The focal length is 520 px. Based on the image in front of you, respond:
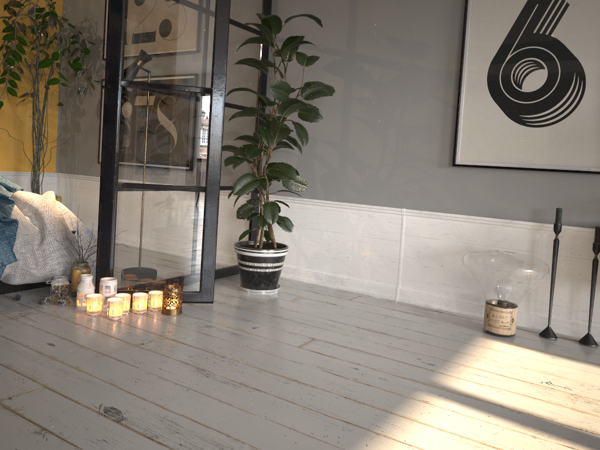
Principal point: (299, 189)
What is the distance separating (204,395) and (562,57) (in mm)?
2491

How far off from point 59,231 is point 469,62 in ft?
8.62

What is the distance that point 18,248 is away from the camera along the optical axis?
2803 millimetres

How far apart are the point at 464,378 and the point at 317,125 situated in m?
2.07

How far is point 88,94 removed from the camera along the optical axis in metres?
5.12

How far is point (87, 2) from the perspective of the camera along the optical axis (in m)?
5.14

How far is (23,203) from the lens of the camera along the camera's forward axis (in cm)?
311

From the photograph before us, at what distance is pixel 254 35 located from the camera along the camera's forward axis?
3.78 meters

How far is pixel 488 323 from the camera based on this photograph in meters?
2.75

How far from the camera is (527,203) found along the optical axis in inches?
116

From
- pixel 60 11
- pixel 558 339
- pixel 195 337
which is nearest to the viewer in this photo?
pixel 195 337

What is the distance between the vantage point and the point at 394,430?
166 centimetres

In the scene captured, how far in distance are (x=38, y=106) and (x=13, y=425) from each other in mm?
3777

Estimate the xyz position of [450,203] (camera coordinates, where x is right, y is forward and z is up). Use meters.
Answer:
(0.92, 3.18, -0.08)

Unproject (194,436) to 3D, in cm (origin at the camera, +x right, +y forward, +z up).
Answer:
(-31, 155, -74)

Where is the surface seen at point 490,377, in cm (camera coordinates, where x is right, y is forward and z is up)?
(80, 216, -78)

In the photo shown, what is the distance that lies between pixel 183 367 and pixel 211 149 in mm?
1262

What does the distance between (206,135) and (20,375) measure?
150 cm

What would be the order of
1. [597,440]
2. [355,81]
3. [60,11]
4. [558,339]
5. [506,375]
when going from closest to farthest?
[597,440] < [506,375] < [558,339] < [355,81] < [60,11]

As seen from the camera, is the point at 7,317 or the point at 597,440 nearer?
the point at 597,440

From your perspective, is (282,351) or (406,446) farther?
(282,351)

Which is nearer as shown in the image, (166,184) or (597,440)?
(597,440)

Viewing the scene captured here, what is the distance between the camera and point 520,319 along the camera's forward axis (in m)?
2.95
